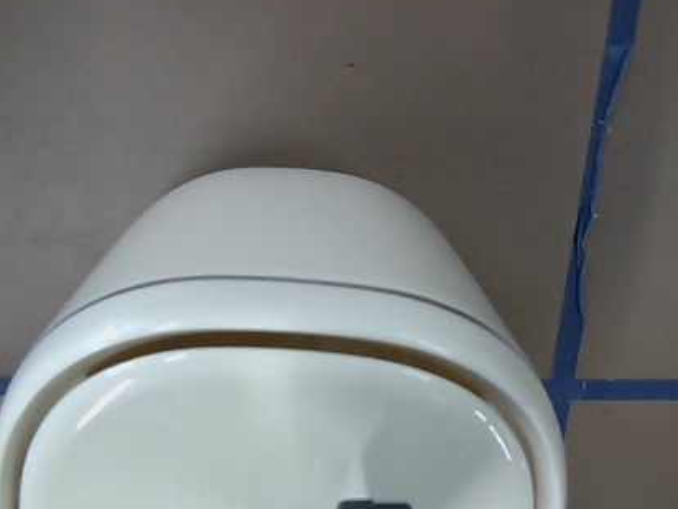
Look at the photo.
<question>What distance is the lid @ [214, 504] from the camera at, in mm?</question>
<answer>162 mm</answer>
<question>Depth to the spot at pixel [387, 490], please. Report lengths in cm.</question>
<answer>16.3 cm</answer>
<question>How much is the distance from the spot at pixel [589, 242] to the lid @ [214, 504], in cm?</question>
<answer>18.7 cm</answer>
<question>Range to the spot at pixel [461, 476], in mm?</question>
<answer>162 mm</answer>
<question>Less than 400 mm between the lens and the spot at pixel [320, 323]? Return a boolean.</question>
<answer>True</answer>
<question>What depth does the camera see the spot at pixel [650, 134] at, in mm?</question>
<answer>276 mm</answer>
